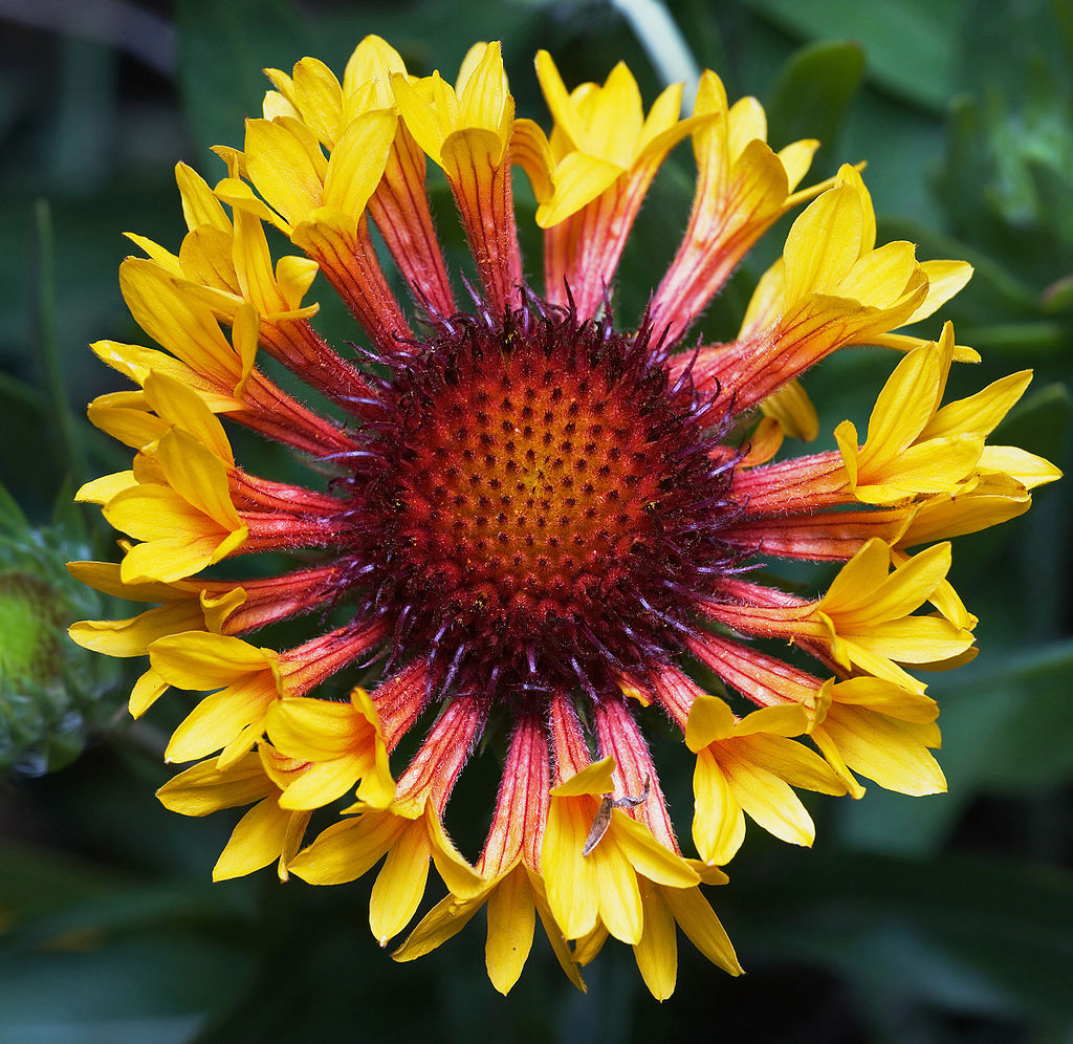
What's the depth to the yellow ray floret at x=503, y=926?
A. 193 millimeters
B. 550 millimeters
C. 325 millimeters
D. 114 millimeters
D
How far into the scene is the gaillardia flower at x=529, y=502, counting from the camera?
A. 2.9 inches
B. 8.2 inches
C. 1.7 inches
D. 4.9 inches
D
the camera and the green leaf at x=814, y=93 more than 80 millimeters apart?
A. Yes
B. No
A
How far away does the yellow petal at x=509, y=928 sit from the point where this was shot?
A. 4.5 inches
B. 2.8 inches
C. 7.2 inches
A
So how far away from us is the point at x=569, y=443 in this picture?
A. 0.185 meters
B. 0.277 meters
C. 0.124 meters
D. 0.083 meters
C
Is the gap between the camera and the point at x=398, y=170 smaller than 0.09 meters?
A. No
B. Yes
A
